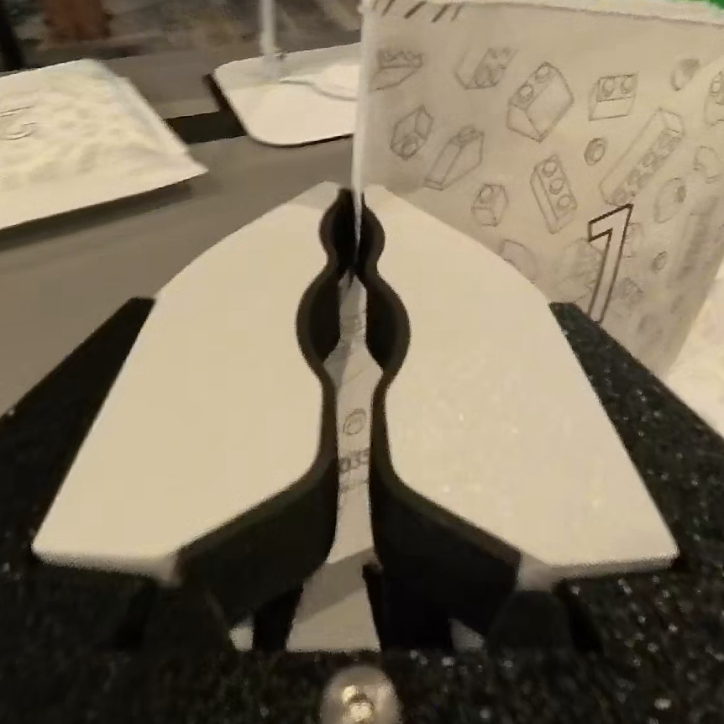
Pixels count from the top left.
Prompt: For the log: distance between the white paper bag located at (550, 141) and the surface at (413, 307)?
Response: about 6.2 centimetres

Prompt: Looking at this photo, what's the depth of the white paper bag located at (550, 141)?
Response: about 13.3 centimetres

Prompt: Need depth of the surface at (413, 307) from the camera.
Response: about 9.5 centimetres

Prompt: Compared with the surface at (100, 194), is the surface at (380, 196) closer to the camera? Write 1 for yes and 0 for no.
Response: 1

